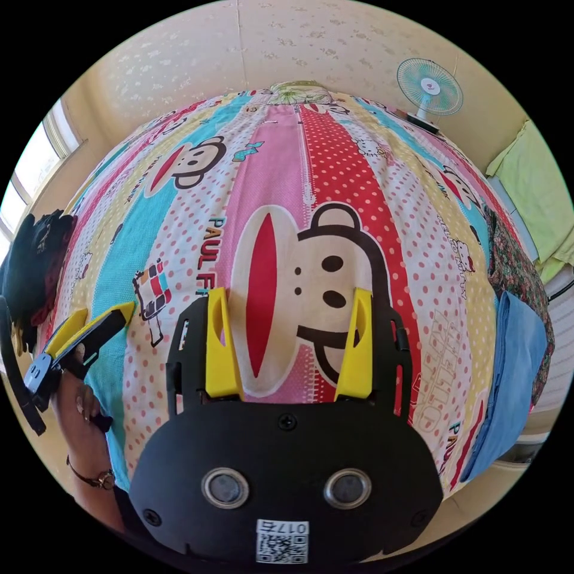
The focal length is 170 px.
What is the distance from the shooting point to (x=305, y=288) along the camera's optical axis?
0.155 metres

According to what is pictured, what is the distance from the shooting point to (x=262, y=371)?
0.437ft

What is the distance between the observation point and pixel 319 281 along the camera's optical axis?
0.514 ft

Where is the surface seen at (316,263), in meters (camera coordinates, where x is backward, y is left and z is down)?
(-0.163, -0.029, -0.029)

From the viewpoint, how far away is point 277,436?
0.041m

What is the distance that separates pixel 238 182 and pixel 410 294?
0.266m

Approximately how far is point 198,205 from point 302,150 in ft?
0.658

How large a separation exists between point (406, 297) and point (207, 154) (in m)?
0.409

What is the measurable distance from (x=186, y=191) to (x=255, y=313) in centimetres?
23.2

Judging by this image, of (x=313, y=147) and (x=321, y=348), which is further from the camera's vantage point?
(x=313, y=147)

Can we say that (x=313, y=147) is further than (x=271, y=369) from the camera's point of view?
Yes

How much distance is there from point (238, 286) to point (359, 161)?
282mm

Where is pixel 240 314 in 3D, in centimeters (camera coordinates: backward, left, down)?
(-14.9, 4.3, 2.0)

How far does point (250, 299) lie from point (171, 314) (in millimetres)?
88

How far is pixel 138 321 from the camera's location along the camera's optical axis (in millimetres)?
145

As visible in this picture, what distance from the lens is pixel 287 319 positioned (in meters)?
0.147

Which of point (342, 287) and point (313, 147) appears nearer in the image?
point (342, 287)

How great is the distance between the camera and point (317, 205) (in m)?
0.187

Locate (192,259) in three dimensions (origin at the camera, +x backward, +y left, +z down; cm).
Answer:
(-16.9, 10.7, -3.7)

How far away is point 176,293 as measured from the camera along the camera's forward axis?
15.7 centimetres

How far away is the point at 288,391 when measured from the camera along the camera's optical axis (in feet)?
0.417
